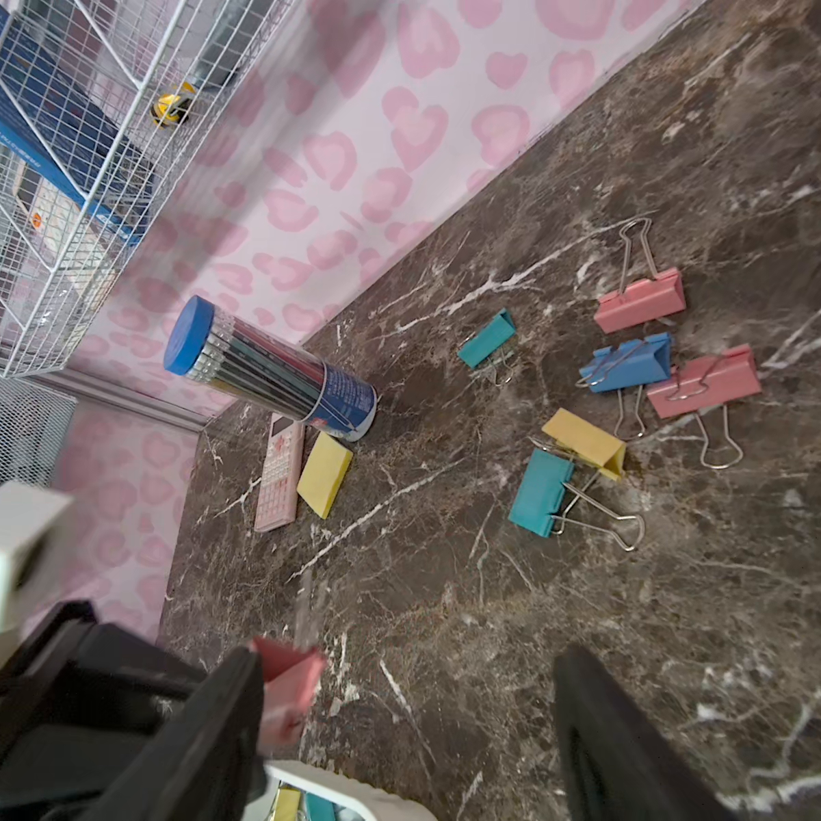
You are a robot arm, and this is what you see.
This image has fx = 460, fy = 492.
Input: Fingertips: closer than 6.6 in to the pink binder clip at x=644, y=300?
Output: no
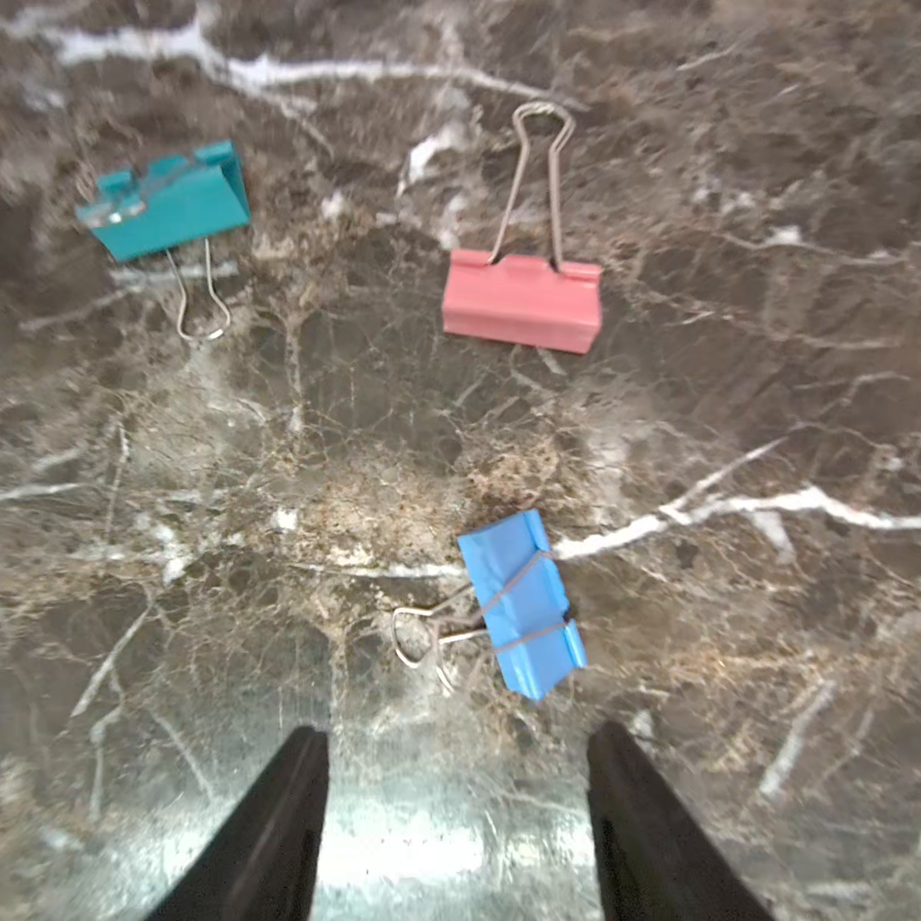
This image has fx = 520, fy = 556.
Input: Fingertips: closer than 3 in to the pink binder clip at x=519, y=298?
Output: no
